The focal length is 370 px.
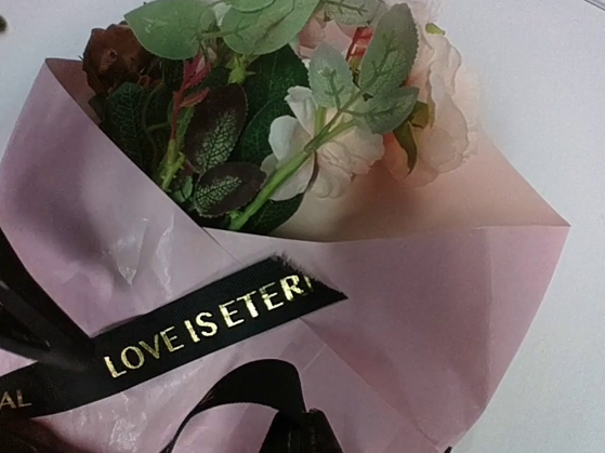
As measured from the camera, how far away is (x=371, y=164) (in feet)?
0.544

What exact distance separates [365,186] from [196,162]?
0.084 meters

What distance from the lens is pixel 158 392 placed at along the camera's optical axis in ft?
0.413

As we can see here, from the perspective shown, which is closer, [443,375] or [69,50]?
[443,375]

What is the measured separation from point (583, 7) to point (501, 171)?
22.0 centimetres

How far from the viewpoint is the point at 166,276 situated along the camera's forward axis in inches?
5.17

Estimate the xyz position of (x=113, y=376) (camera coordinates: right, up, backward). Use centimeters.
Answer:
(-7.4, -5.8, -12.4)

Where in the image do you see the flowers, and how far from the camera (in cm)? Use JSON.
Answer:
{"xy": [328, 130], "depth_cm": 14.8}

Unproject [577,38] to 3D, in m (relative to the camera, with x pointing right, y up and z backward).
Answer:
(0.213, 0.148, -0.210)

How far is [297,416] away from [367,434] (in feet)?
0.175

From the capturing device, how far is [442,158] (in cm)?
14.7

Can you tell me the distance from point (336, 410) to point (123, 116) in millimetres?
152

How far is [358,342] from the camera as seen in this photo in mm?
131

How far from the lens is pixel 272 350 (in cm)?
13.2

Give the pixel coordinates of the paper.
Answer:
(447,292)

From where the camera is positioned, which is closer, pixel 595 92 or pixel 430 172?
pixel 430 172

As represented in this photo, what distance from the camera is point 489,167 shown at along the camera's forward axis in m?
0.181

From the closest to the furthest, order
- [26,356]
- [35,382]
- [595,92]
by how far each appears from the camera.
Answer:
[26,356]
[35,382]
[595,92]

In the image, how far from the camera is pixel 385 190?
180mm
